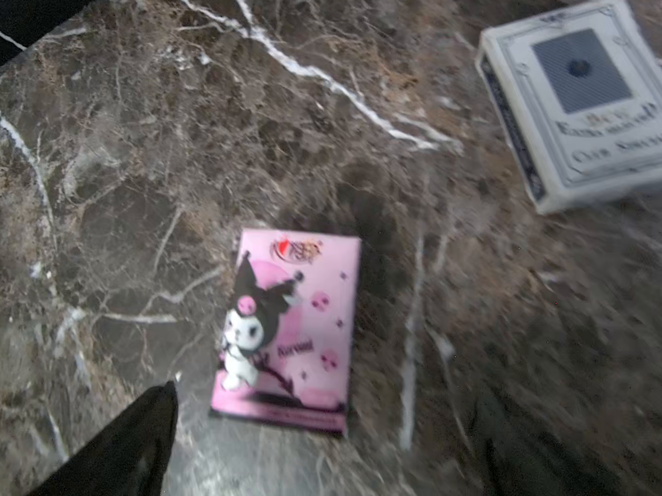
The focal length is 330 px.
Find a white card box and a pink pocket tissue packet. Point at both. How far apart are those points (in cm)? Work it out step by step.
White card box: at (596, 102), depth ≈ 14.5 cm
Pink pocket tissue packet: at (291, 330), depth ≈ 13.0 cm
Gap in the image plane ≈ 16.0 cm
Depth gap = 14.5 - 13.0 = 1.5 cm
Total distance = sqrt(gap in the image plane^2 + depth gap^2) = sqrt(16.0^2 + 1.5^2) = 16.1 cm
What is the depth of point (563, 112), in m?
0.146
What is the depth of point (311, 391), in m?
0.123
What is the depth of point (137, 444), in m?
0.076
